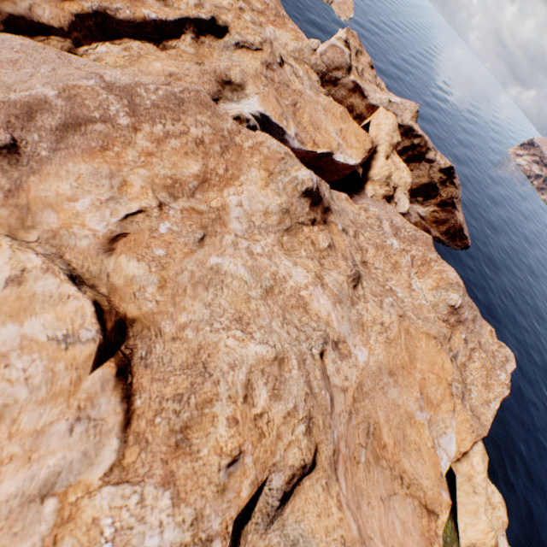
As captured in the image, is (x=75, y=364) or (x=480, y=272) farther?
(x=480, y=272)

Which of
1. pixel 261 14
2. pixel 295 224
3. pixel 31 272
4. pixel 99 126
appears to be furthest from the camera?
pixel 261 14

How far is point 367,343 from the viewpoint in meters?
20.3

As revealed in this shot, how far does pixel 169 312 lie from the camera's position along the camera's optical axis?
14.4 m

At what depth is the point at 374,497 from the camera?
51.7 ft

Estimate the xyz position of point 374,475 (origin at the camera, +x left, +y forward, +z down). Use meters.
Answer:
(-6.21, 16.78, 12.40)

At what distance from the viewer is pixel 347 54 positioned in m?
47.5

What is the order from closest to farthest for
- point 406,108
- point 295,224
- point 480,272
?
point 295,224, point 406,108, point 480,272

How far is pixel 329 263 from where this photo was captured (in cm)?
2339

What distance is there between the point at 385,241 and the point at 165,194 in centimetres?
2337

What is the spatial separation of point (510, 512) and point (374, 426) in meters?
38.3

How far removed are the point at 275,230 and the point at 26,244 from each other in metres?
14.9

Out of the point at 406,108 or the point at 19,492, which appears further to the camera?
the point at 406,108

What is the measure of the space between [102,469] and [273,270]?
533 inches

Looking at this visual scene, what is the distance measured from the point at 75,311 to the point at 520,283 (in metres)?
100

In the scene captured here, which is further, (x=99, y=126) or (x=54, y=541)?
(x=99, y=126)

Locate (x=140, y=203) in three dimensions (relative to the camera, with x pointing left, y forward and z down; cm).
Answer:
(797, 1641, -418)

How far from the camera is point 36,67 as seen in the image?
17438 millimetres

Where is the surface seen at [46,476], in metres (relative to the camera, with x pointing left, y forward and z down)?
(7.79, 9.39, 6.97)

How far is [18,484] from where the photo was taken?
354 inches

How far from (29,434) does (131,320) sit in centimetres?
536

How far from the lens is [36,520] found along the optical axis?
8906mm

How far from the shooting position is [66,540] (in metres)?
9.04
